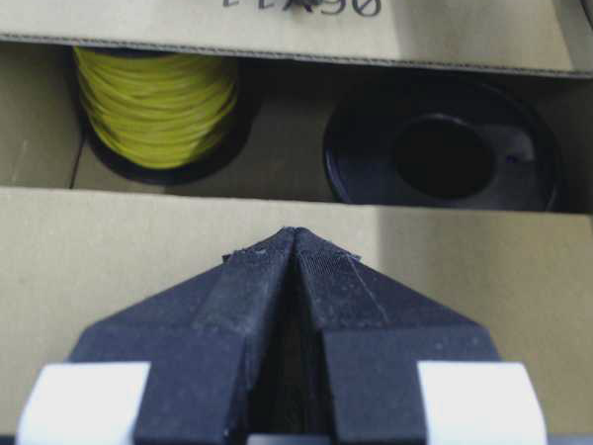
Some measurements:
Query: How far does the camera sit from the spot at (353, 357)? Reply in plain English.
Result: About 7.2cm from the camera.
Query: How far does the camera sit from the spot at (48, 202)? Reply in plain English.
Result: About 18.0cm from the camera.
Query: How far does the camera sit from the spot at (180, 267)? Reply in plain English.
Result: About 17.1cm from the camera.
